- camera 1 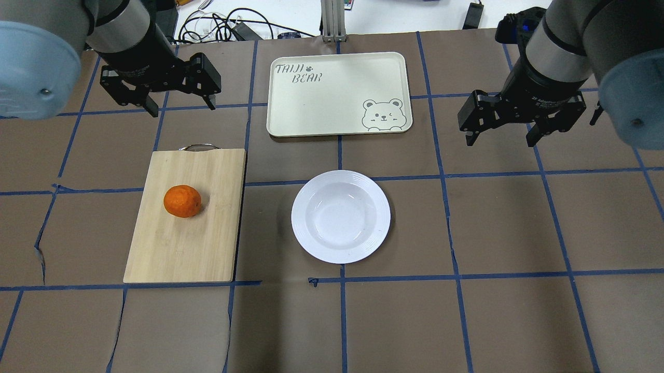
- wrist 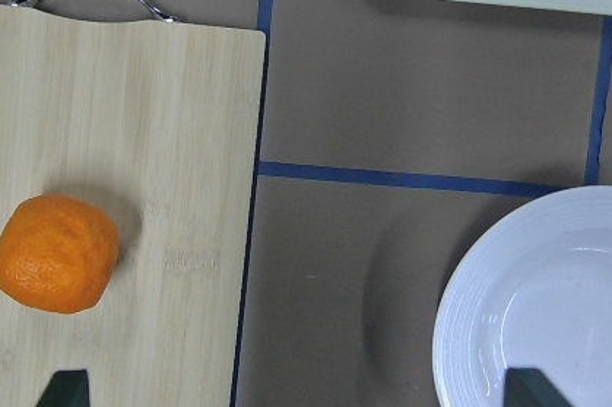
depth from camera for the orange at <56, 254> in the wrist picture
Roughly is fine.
The depth of the orange at <56, 254> in the wrist picture is 41 cm.
